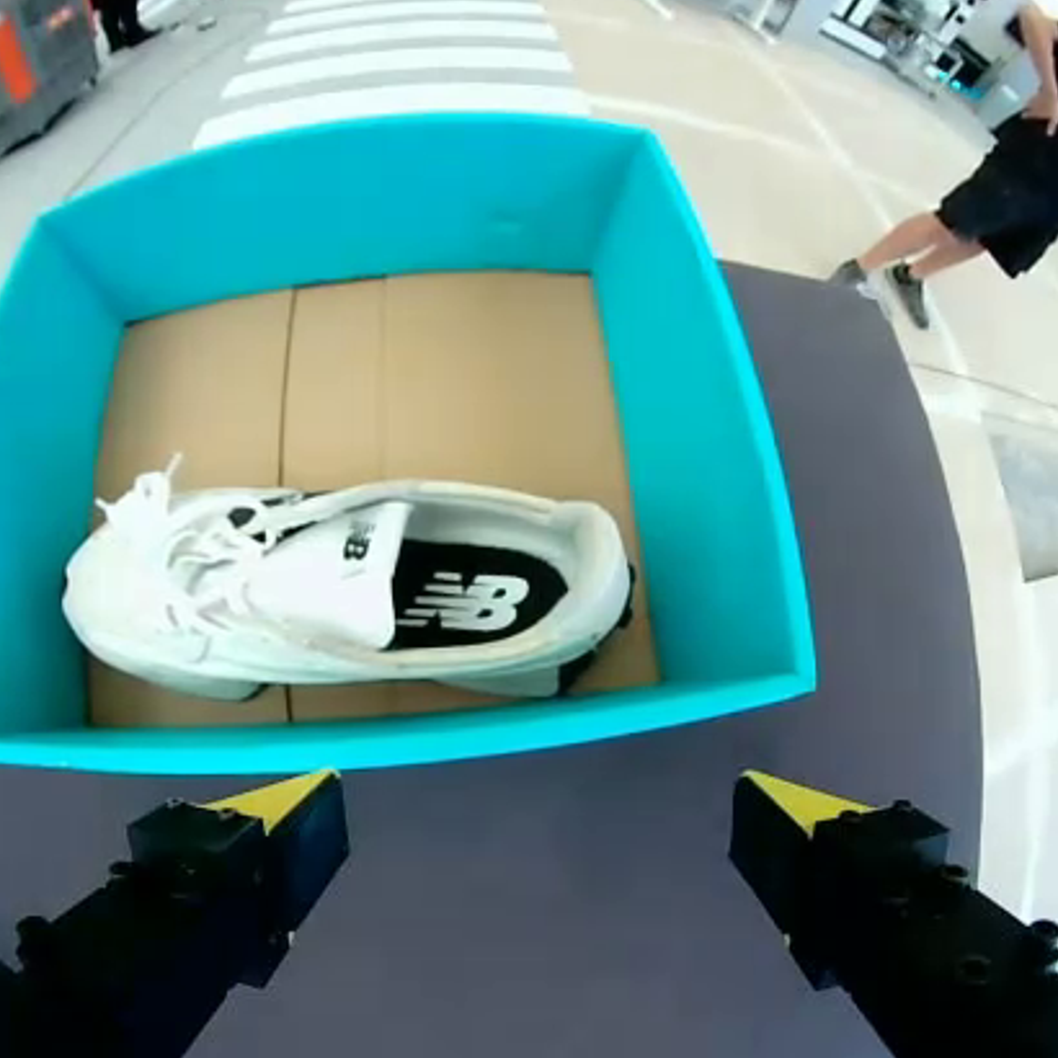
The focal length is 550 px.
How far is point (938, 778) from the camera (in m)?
0.334
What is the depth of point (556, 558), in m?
0.253
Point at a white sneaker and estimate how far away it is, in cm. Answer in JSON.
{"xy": [339, 594], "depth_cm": 18.4}
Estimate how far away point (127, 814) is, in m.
0.241
